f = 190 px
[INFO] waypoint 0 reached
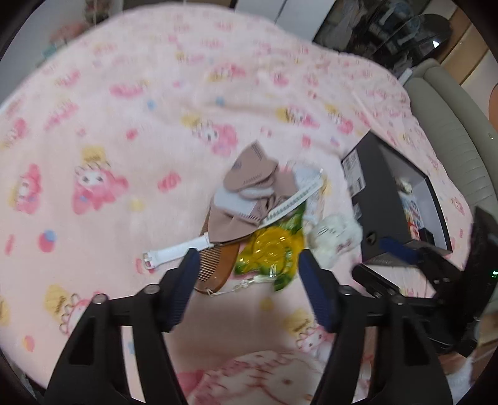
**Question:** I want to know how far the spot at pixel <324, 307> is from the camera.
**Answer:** 7 cm

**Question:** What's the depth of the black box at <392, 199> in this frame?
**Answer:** 23 cm

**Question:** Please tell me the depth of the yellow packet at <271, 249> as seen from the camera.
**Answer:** 21 cm

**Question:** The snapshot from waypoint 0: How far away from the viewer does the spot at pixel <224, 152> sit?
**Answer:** 28 cm

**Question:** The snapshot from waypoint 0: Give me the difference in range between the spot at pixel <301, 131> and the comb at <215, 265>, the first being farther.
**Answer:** 15 cm

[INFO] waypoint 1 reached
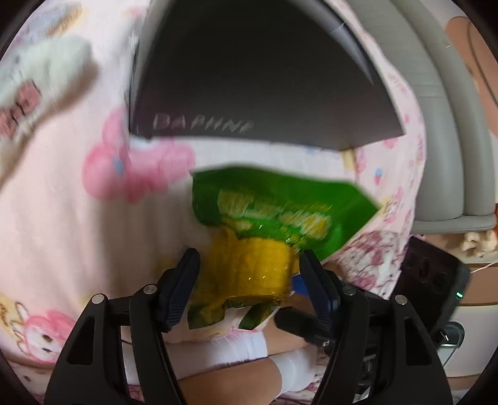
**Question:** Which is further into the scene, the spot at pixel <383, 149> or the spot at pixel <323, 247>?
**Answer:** The spot at pixel <383, 149>

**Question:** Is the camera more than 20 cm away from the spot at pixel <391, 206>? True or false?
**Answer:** True

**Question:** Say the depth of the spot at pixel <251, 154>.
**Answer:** 19 cm

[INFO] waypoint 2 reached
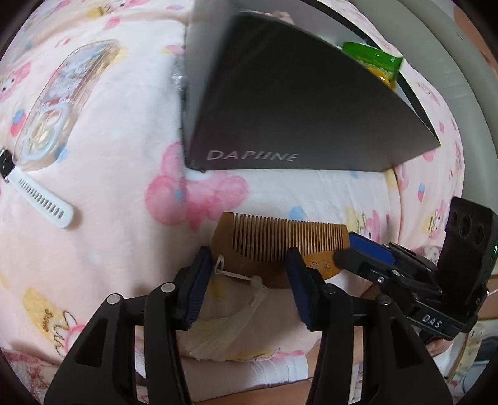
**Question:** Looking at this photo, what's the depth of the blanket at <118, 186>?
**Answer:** 10 cm

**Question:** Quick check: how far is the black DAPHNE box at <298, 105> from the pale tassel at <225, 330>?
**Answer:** 15 cm

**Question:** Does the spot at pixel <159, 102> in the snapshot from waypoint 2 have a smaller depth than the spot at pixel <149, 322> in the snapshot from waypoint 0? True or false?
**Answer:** False

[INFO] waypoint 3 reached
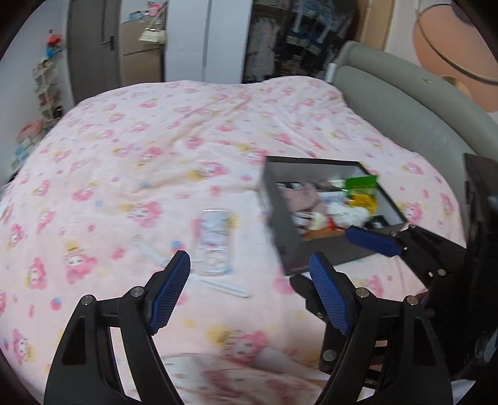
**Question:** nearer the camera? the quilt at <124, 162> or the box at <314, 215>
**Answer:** The box

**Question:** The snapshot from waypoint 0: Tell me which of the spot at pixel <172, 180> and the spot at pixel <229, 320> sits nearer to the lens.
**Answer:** The spot at pixel <229, 320>

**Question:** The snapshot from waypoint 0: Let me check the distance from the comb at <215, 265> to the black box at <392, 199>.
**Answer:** 27 cm

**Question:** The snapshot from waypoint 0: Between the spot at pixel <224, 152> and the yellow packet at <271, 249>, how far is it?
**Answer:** 16 cm

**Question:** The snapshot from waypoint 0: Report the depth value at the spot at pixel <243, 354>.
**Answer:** 16 cm

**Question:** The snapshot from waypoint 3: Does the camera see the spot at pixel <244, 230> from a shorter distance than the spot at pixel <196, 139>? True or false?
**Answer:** True

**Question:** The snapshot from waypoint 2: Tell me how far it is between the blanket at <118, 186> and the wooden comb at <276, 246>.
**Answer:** 11 cm

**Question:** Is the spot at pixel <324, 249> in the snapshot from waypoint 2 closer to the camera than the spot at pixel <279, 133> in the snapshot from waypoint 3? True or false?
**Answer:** True

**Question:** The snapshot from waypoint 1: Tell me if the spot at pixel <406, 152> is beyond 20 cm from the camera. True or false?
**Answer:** True

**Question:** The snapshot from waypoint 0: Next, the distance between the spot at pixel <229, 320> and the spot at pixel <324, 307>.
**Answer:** 14 cm

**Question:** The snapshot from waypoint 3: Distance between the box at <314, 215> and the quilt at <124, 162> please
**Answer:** 53 cm

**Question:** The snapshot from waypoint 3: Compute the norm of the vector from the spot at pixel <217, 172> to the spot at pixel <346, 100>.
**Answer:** 107 cm

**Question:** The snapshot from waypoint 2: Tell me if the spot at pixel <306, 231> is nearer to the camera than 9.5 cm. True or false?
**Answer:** False

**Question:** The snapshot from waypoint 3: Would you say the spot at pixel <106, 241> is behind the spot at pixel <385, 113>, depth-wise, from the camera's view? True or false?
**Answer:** False

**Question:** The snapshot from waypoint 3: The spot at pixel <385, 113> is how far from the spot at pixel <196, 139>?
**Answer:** 97 cm

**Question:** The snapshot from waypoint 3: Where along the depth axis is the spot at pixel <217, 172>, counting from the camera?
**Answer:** 49 cm

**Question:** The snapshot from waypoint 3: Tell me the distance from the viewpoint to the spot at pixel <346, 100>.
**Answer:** 101 cm

